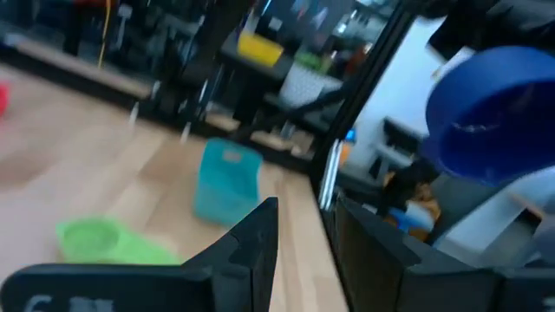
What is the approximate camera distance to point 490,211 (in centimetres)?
268.5

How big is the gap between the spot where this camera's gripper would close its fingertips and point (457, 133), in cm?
13.3

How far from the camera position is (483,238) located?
278.5 centimetres

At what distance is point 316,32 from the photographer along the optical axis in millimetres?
997

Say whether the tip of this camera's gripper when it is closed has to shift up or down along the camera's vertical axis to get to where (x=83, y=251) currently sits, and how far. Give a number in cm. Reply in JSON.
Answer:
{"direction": "down", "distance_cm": 7.1}

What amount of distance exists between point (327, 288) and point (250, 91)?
29.49 inches

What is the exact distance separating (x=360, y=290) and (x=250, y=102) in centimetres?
96.3

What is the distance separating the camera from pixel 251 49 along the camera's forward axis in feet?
3.236

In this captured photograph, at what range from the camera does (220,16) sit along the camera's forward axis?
0.479m

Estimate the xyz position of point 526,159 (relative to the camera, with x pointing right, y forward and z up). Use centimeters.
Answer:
(15.0, 16.9, -0.1)

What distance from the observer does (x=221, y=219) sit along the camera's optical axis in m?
0.404

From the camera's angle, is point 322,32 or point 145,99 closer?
point 145,99

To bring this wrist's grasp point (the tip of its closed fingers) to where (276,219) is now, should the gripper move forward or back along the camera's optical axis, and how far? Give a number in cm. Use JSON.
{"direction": "back", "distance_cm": 2.0}

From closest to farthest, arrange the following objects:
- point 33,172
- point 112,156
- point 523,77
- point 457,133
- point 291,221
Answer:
1. point 523,77
2. point 457,133
3. point 33,172
4. point 112,156
5. point 291,221

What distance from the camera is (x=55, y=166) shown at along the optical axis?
0.370 metres

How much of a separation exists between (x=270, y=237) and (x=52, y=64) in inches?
28.00

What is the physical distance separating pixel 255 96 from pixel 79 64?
0.514m

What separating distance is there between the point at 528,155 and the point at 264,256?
0.186 m

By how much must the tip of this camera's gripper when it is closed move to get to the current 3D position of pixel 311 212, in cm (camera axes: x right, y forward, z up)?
(5.3, 44.6, -8.7)

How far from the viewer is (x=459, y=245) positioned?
2806mm

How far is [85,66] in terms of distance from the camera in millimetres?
672

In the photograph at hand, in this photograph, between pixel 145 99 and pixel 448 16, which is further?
pixel 145 99

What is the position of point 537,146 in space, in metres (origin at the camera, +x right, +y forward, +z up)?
(0.155, 0.167, 0.008)

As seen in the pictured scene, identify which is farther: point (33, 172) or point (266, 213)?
point (33, 172)

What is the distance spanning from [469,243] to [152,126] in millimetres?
3257

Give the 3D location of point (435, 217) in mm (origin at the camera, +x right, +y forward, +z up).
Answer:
(582, 1041, -217)

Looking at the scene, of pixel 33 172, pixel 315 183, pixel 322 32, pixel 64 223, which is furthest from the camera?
pixel 322 32
